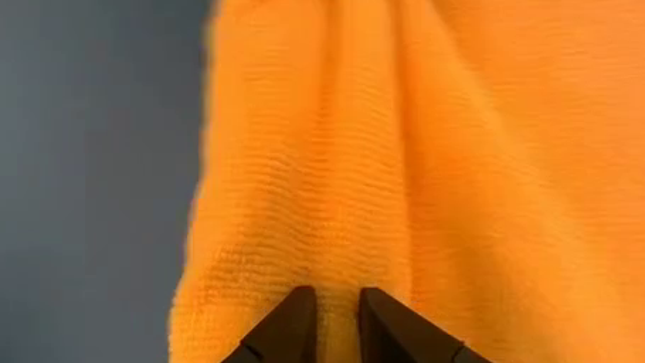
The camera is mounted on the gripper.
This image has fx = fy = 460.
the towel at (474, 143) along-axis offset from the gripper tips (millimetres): 30
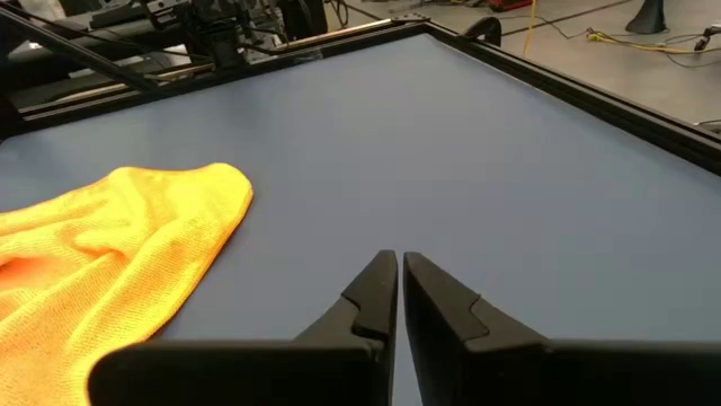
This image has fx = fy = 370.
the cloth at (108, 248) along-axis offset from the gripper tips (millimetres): 185
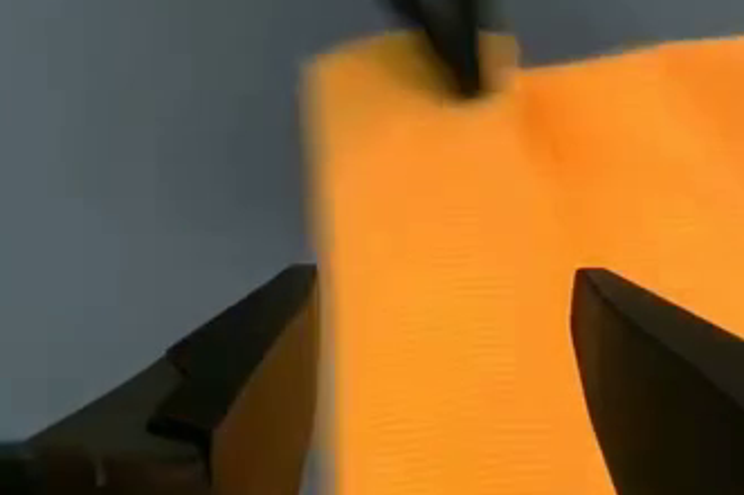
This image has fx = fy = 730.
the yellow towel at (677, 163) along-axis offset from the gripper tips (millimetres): 109
